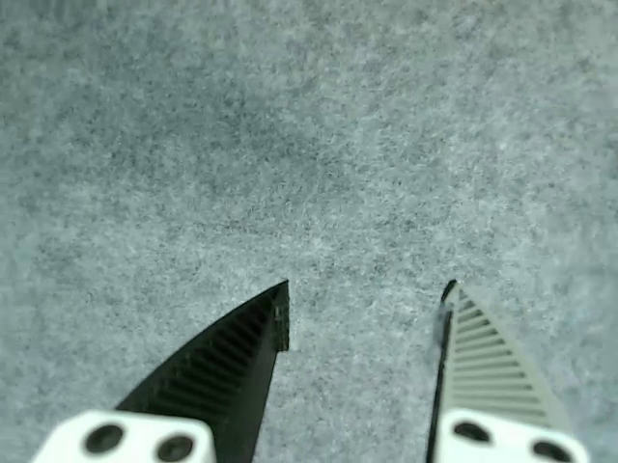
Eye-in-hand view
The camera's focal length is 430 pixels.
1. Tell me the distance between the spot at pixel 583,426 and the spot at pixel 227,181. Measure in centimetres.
16.9
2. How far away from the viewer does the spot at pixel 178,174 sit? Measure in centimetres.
16.7
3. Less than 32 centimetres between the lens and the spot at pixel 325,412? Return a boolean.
True
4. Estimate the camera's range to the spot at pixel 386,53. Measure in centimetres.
15.2
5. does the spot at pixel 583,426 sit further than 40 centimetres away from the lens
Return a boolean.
False
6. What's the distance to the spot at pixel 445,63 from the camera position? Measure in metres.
0.151
